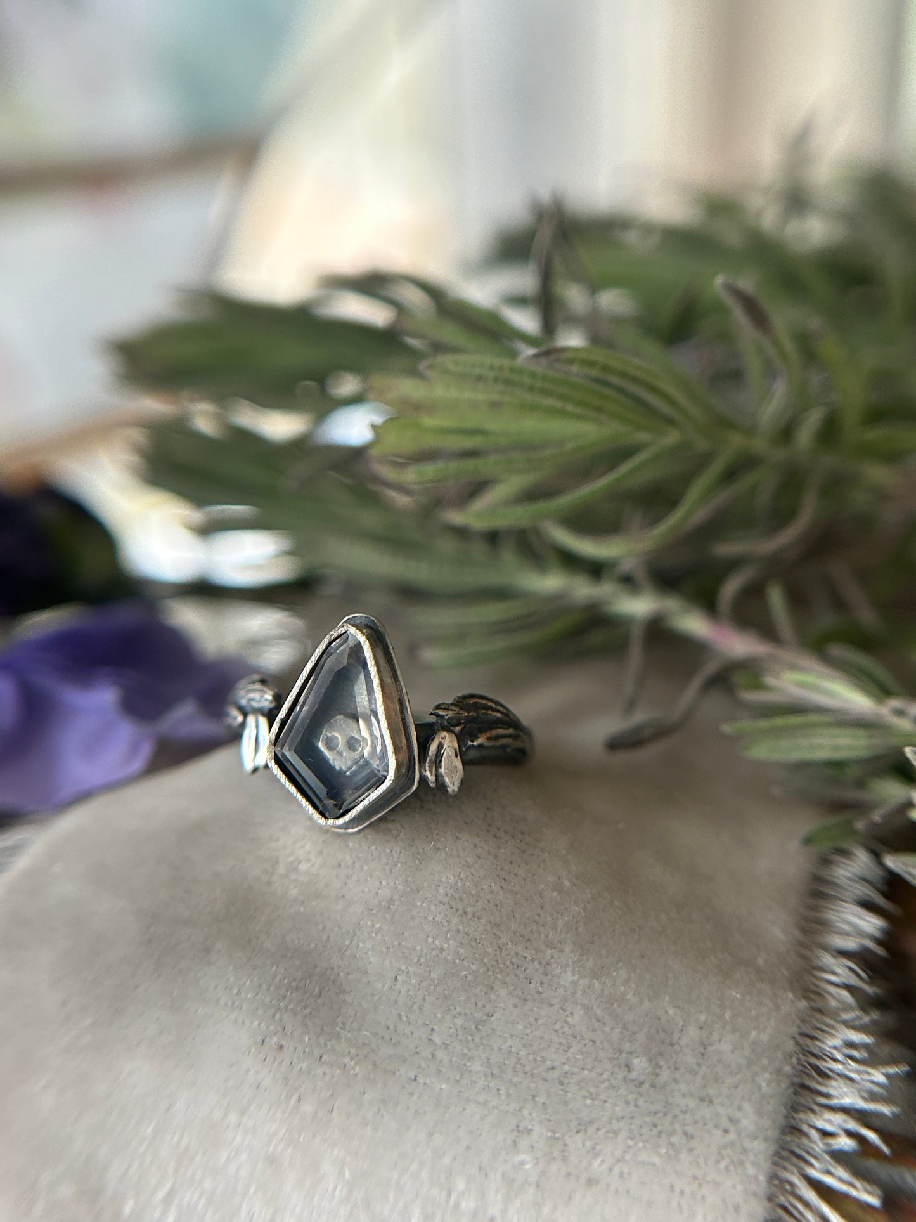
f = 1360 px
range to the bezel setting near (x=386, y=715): 9.5 centimeters.
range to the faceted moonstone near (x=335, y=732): 9.9 centimeters.
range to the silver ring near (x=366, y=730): 9.8 centimeters.
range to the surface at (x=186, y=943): 9.5 centimeters.
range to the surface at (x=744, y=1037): 9.1 centimeters.
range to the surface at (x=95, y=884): 10.0 centimeters.
